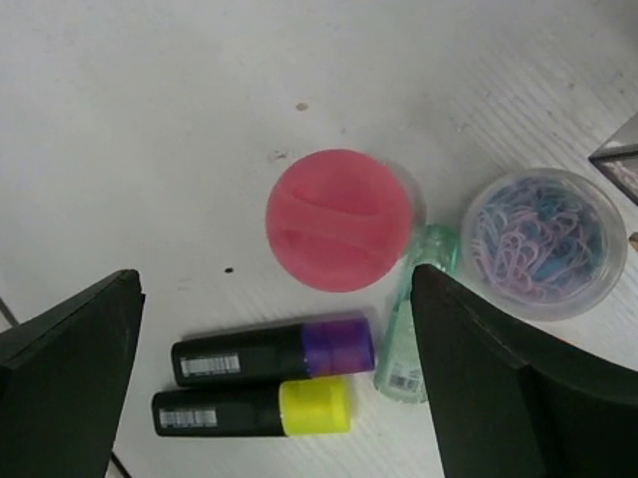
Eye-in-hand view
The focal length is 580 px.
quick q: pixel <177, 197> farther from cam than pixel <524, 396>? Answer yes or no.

Yes

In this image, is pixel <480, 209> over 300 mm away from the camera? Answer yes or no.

No

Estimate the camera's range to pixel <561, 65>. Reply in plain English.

Pixel <561, 65> is at a depth of 262 mm.

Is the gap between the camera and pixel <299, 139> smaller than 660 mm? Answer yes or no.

Yes

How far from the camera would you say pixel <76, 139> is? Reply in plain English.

The camera's distance to pixel <76, 139> comes out to 312 mm.

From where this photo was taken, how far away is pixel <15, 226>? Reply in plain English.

Pixel <15, 226> lies at roughly 324 mm from the camera.

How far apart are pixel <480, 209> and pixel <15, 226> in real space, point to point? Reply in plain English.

Pixel <480, 209> and pixel <15, 226> sit about 258 mm from each other.

